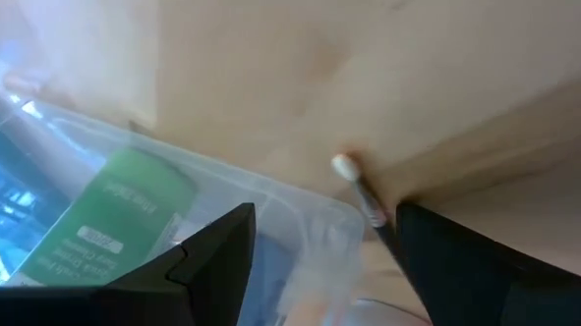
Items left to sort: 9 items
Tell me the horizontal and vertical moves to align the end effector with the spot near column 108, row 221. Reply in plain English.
Translate 95 mm left and 16 mm down.
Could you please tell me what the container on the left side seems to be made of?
Clear plastic
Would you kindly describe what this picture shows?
A dark two-fingered gripper is positioned over a tan surface, near a thin dark stick with a pale tip and a container holding green and blue items.
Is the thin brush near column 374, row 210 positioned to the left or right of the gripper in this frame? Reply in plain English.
Right, I think.
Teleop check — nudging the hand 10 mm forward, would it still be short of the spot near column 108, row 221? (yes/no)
yes
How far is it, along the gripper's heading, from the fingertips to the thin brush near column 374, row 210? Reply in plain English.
Something like 6 mm.
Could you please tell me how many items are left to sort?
9 items
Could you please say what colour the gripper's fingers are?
The gripper's fingers are black.
